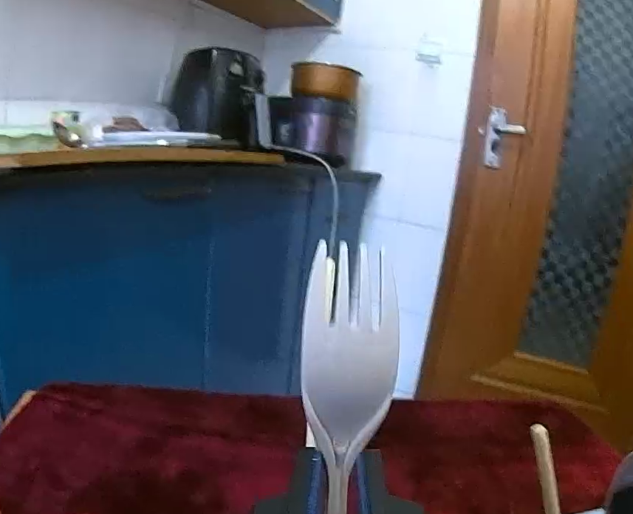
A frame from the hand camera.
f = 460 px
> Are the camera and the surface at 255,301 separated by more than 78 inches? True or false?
false
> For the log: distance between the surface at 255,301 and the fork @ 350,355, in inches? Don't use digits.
thirty-eight inches
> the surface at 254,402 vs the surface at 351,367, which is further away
the surface at 254,402
